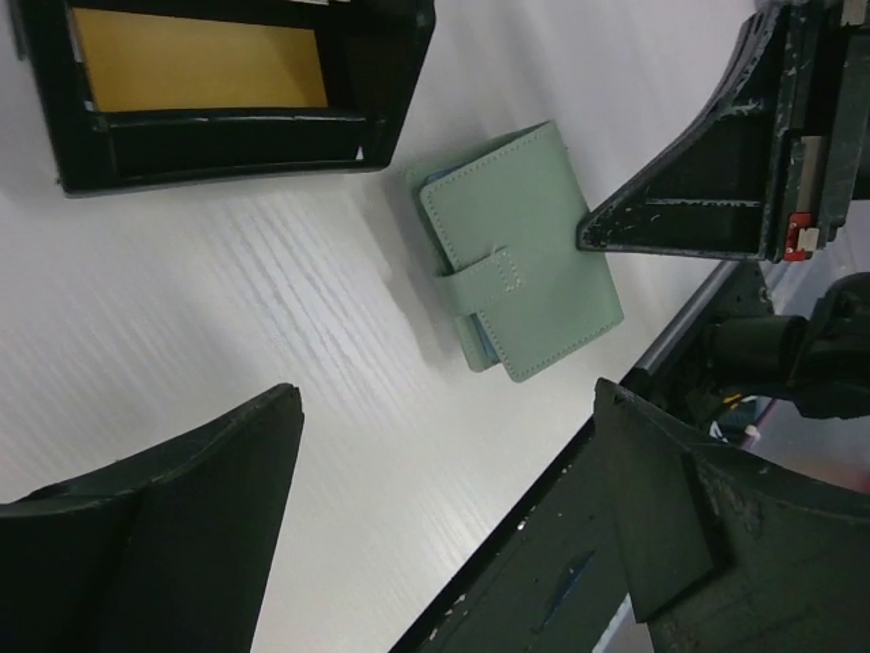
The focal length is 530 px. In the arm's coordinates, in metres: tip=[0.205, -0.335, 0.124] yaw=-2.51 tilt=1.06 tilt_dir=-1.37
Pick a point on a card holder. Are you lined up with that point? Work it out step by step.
Card holder: at (499, 203)
Going straight down, the gripper lands at: (301, 378)
Gap right in the picture ≈ 0.075 m
Gap up in the picture ≈ 0.080 m
Picture right, in the arm's axes = (cos(yaw), sin(yaw)) = (cos(-2.51), sin(-2.51)) = (-0.807, -0.590)
Picture up, in the arm's axes = (-sin(yaw), cos(yaw)) = (0.590, -0.807)
Move = gap right · picture right + gap up · picture up = 0.075 · (-0.807, -0.590) + 0.080 · (0.590, -0.807) = (-0.013, -0.109) m
Goal = tip + move = (0.205, -0.335) + (-0.013, -0.109) = (0.192, -0.444) m
Length of the move = √((-0.013)² + (-0.109)²) = 0.110 m
Lined up (within 0.02 m)? 0.110 ≥ 0.02, so no
